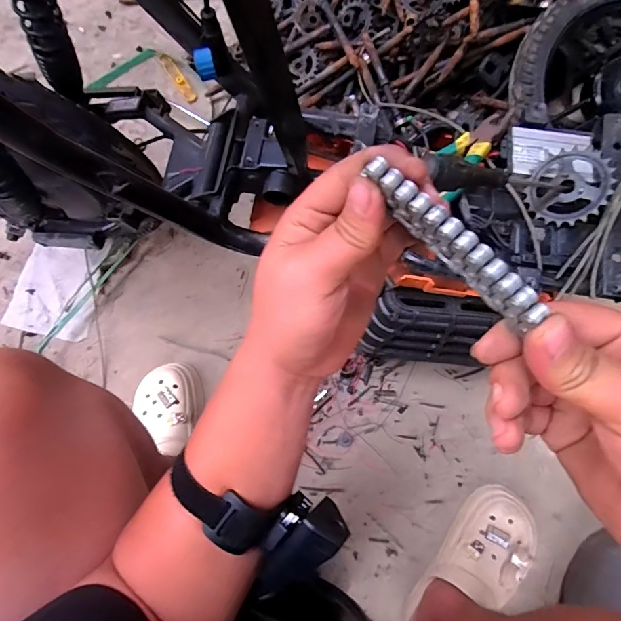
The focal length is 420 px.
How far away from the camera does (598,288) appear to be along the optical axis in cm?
46.5

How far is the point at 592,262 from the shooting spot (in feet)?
1.547

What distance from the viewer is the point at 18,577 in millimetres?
267

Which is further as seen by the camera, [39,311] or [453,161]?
[39,311]

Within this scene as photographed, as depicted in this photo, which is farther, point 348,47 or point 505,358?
point 348,47

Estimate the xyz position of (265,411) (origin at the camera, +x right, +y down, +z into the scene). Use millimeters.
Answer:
(-27, 60, 251)

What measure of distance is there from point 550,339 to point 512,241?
1.206ft

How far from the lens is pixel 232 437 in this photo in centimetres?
25.8

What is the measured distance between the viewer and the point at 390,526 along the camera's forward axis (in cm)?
69.5

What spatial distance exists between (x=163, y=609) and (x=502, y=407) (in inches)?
10.06

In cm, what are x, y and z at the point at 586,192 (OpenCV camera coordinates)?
(30.7, -13.1, 46.6)

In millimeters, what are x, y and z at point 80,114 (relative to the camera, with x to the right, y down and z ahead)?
(-287, -244, 521)

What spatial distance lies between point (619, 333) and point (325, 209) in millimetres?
146

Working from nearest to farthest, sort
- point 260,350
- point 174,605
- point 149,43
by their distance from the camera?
point 260,350 < point 174,605 < point 149,43

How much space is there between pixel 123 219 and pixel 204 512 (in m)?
0.401

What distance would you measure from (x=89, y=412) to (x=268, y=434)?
0.166 metres

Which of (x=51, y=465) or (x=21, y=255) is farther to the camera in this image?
(x=21, y=255)

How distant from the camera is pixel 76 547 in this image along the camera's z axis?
0.287 meters

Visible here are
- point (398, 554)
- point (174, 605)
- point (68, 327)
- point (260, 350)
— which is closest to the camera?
point (260, 350)

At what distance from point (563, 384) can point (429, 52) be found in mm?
868

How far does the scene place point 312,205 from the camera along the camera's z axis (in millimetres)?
218

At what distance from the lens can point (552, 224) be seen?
0.485m

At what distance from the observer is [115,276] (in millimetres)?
823
